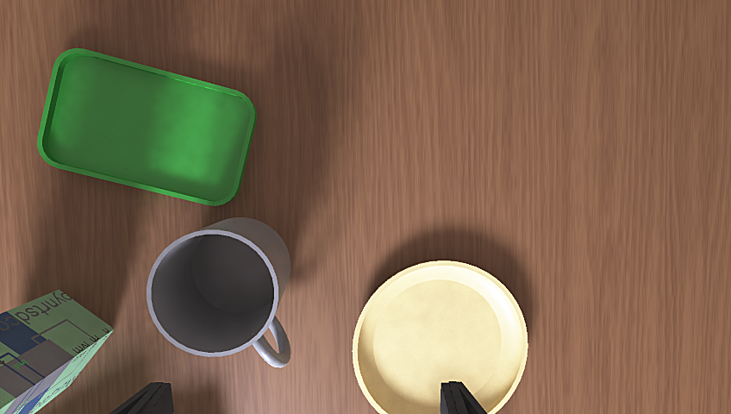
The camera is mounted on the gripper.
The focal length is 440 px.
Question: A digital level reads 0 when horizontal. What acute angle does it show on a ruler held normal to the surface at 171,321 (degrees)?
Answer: Roughly 0°.

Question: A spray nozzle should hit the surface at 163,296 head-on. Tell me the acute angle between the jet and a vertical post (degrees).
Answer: Roughly 90°.

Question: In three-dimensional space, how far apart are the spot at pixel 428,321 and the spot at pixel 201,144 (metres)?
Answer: Roughly 0.257 meters.

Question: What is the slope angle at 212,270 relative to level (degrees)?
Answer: Roughly 0°.

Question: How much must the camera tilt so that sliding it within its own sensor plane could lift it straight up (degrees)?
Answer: Roughly 84°.

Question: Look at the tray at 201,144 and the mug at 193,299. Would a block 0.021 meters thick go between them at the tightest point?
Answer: No.

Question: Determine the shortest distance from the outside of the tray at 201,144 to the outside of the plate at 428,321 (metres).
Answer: Roughly 0.148 meters.

